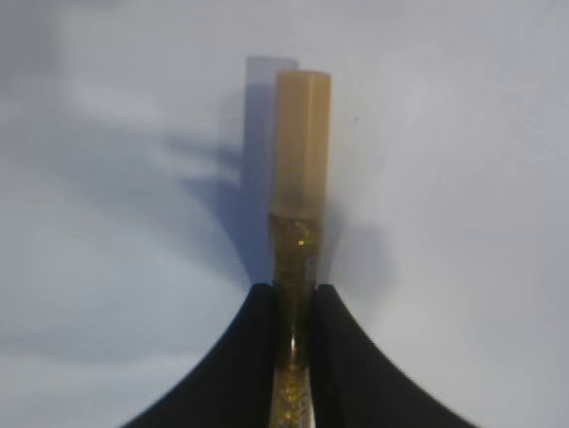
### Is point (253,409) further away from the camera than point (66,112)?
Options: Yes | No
No

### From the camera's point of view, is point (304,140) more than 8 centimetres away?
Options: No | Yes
Yes

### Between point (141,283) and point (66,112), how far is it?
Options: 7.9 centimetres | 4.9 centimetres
4.9 centimetres

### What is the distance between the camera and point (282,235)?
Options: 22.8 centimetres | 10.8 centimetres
10.8 centimetres

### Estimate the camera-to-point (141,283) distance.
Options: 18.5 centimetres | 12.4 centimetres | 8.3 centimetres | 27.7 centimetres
12.4 centimetres

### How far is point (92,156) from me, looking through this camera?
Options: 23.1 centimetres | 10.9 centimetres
10.9 centimetres

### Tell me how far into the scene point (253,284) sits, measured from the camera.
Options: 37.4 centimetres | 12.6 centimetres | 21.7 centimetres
12.6 centimetres

